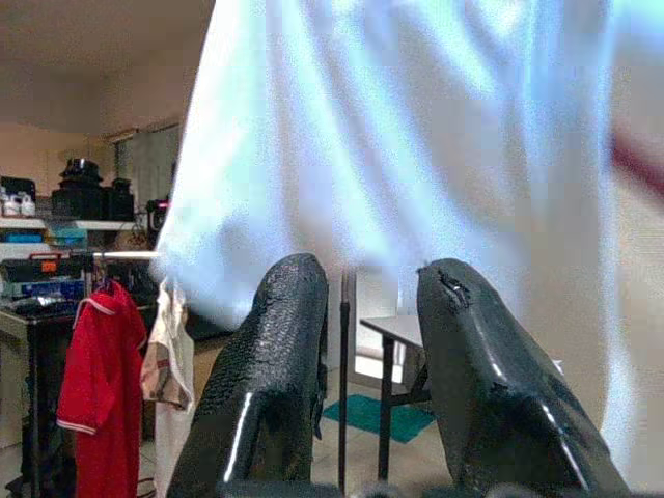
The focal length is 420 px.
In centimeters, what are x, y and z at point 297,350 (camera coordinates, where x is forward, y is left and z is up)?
(6.6, 0.6, -1.6)

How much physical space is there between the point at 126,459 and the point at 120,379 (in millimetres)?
189

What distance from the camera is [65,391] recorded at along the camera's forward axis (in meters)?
0.90

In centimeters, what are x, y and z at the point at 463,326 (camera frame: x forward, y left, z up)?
(7.0, -2.1, -1.3)

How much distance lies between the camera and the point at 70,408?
2.928ft

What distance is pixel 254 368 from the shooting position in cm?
6.2

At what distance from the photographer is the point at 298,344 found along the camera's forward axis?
66 mm

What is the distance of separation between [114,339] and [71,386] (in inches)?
4.86

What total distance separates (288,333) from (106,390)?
1035 millimetres

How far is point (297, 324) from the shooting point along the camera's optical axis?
70 millimetres

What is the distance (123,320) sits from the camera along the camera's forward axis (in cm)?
99.4

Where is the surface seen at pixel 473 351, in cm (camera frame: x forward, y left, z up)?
(6.6, -2.1, -1.6)

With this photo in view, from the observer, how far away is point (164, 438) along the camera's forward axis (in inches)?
39.18

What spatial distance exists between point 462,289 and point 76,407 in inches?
41.60

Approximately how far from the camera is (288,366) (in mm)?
63

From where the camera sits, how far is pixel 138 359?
1.01 meters
